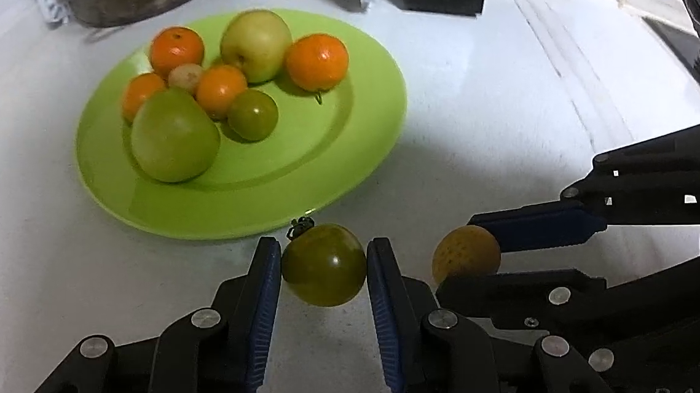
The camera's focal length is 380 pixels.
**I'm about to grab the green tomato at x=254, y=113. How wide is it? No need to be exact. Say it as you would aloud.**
three centimetres

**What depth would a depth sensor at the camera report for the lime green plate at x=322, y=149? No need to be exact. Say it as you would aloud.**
twenty-one centimetres

